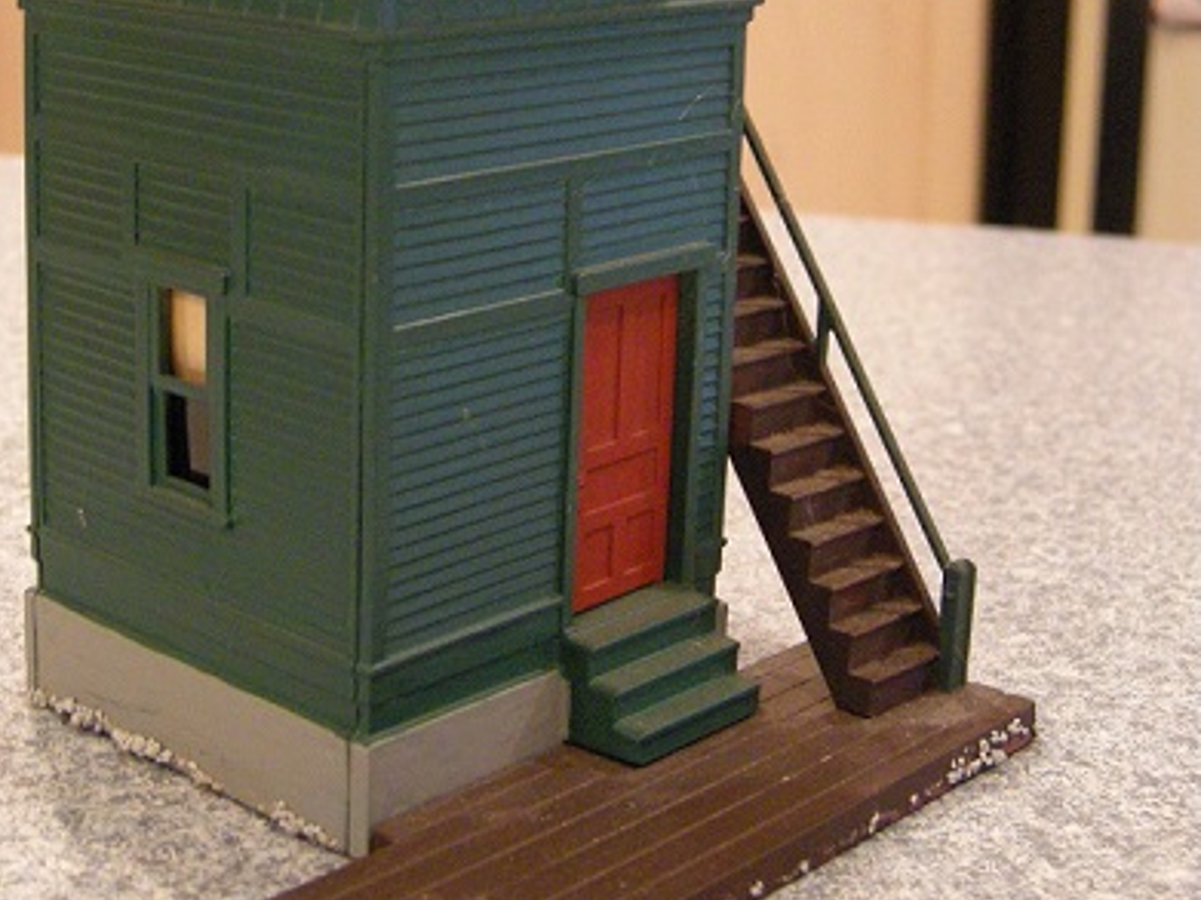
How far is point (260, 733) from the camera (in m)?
0.173
